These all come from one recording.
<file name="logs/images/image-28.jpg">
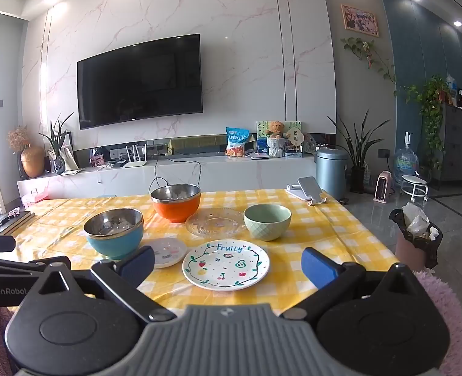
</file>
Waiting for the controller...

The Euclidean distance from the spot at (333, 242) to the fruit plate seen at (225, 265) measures 22 cm.
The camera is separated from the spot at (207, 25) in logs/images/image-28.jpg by 164 cm.
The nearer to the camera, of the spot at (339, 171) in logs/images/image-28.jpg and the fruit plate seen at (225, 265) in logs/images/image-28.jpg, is the fruit plate seen at (225, 265) in logs/images/image-28.jpg.
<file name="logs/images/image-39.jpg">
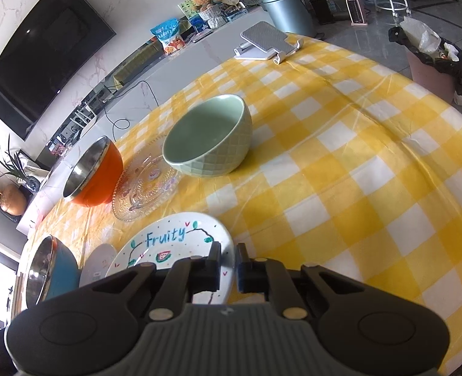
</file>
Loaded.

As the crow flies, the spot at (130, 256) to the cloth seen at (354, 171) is 22 cm.
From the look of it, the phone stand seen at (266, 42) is 33 cm from the camera.
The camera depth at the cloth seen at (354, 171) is 17 cm.
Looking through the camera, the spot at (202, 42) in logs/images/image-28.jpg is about 169 cm away.
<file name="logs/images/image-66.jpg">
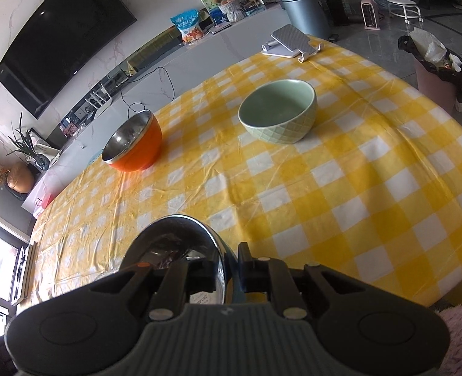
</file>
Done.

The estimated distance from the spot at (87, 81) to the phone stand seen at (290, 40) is 175 cm.
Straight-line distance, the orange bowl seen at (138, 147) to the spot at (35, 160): 209 cm.
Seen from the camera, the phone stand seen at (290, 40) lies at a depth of 38 cm.
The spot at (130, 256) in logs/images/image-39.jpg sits 20 cm from the camera.
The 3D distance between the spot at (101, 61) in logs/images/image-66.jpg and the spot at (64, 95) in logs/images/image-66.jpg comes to 45 cm.
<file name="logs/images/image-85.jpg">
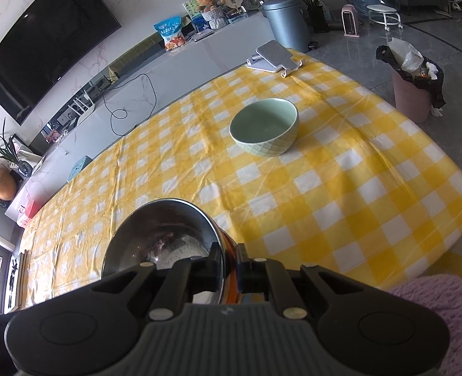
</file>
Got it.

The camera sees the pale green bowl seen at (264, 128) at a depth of 34 cm.
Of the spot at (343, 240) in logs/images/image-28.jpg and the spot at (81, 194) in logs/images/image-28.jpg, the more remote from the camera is the spot at (81, 194) in logs/images/image-28.jpg.
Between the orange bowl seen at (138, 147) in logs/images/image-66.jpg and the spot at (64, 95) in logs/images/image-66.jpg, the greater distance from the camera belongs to the spot at (64, 95) in logs/images/image-66.jpg.
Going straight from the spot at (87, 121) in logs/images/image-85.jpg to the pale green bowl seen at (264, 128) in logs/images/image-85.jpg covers 159 cm.
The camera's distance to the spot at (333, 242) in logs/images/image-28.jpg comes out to 42 cm.
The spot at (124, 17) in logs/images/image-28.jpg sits 156 cm from the camera.
